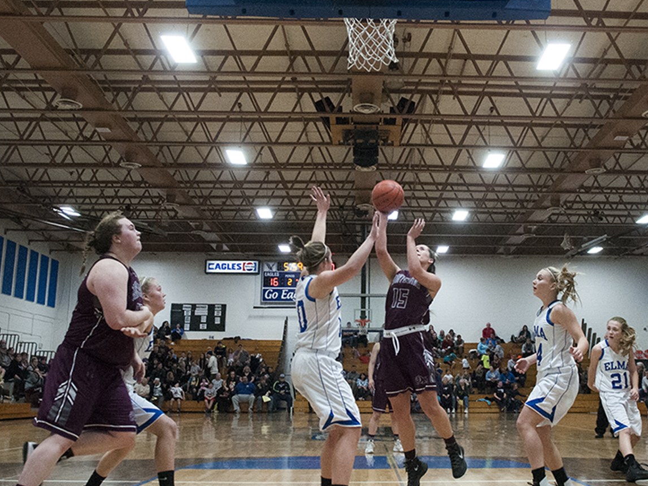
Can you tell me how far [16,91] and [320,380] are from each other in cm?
1546

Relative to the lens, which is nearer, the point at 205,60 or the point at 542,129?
the point at 205,60

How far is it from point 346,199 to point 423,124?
753cm

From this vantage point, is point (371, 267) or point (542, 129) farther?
point (371, 267)

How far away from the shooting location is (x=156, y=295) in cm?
573

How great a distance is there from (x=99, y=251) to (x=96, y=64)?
12812mm

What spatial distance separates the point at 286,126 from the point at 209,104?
7.65 ft

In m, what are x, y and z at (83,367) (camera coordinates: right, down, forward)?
(-1.35, 0.71, 4.21)

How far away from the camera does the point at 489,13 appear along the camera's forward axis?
529cm

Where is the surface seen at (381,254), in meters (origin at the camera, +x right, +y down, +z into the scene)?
(0.42, 0.08, 5.14)

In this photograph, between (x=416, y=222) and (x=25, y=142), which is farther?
(x=25, y=142)

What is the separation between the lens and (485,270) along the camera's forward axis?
31.3 meters

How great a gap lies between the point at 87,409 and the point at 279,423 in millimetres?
13781

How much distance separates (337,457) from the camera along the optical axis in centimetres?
439

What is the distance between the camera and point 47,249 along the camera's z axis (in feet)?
105

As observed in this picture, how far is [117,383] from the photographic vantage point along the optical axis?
14.4 ft

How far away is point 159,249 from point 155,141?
1441cm

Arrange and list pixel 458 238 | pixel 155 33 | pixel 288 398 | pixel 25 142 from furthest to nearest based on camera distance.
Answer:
1. pixel 458 238
2. pixel 288 398
3. pixel 25 142
4. pixel 155 33

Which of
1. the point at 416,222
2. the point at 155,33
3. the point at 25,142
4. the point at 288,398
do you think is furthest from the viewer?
the point at 288,398

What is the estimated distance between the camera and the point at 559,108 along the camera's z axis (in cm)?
1796

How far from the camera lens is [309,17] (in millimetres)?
5333

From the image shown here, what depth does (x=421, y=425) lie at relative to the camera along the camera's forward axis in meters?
15.5

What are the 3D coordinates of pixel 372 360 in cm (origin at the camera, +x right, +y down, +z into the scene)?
(64, 155, 932)
